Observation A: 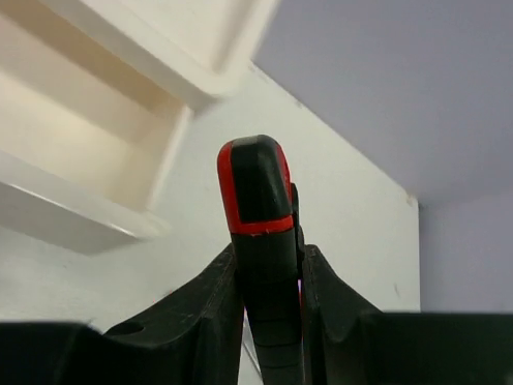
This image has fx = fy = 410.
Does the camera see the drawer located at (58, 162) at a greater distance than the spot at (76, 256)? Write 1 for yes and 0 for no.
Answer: 0
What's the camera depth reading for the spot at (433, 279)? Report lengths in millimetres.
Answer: 901 millimeters
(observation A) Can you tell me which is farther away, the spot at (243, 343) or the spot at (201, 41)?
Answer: The spot at (243, 343)
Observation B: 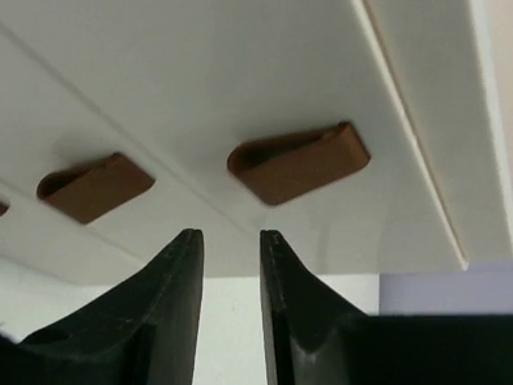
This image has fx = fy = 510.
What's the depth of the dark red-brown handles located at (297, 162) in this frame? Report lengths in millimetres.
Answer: 138 millimeters
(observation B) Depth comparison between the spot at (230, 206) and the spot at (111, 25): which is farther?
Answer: The spot at (230, 206)
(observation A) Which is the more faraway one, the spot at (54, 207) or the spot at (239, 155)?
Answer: The spot at (54, 207)
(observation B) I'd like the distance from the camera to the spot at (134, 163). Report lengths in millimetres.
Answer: 160 millimeters
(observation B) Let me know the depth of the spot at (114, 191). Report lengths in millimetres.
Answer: 170 millimeters
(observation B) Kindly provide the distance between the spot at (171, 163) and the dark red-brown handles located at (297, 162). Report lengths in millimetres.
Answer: 43 millimeters
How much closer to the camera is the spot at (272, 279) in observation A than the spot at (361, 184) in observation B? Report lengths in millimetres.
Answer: 38 millimeters
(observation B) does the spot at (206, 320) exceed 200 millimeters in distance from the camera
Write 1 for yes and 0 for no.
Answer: 1
